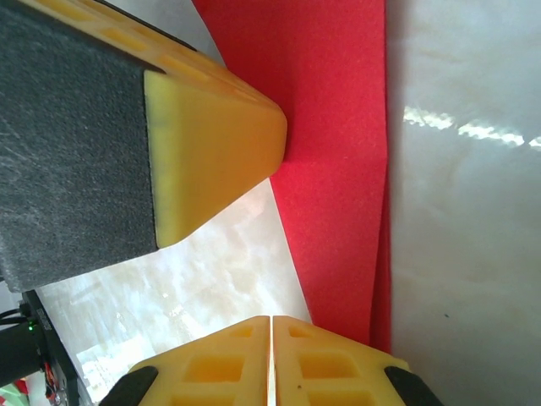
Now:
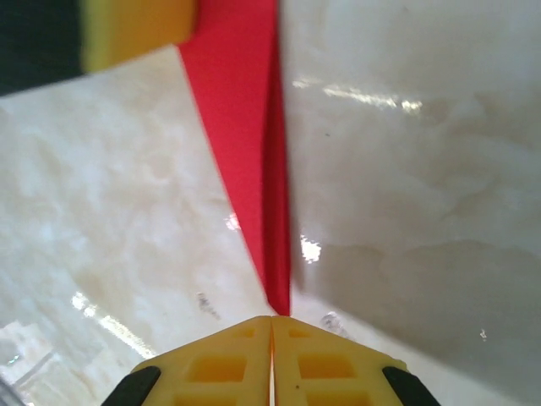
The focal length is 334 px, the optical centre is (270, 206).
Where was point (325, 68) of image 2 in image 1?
[450, 235]
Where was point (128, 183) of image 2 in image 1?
[210, 284]
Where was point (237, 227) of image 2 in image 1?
hidden
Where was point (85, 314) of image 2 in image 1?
hidden
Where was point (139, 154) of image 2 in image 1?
[222, 260]
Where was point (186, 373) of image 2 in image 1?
on the gripper
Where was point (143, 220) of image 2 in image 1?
[220, 323]
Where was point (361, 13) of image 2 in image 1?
[510, 182]
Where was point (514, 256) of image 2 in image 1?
out of view
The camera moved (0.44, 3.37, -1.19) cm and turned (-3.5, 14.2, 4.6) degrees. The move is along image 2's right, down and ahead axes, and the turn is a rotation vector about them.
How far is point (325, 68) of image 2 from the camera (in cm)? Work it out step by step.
Same point in image 1: (450, 235)
Lens distortion: small
With the camera's turn undone = (450, 235) rotated by (3.5, -14.2, -4.6) degrees = (355, 203)
Disparity in y = 203 - 68 = 135 px
Pixels from centre = 203 - 206 = -3 px
Depth = (focal length * move down - pixels from centre * move ahead) / disparity = (334 * 3.37 - (-3) * (-1.19)) / 135 = (1125.58 - 3.57) / 135 = 1122.01 / 135 = 8.3 cm
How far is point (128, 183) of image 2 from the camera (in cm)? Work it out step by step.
Same point in image 1: (210, 284)
Lens distortion: small
With the camera's turn undone = (210, 284) rotated by (3.5, -14.2, -4.6) degrees = (126, 276)
Disparity in y = 276 - 183 = 93 px
Pixels from centre = 276 - 206 = 70 px
Depth = (focal length * move down - pixels from centre * move ahead) / disparity = (334 * 3.37 - 70 * (-1.19)) / 93 = (1125.58 - (-83.3)) / 93 = 1208.88 / 93 = 13.0 cm
